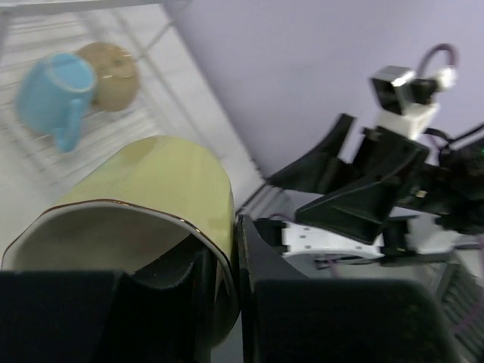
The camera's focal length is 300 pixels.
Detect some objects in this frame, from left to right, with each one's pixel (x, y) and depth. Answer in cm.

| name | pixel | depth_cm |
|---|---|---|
| white dish rack | [35, 30] | 50.1 |
| light blue mug | [54, 98] | 36.5 |
| brown mug | [117, 72] | 47.0 |

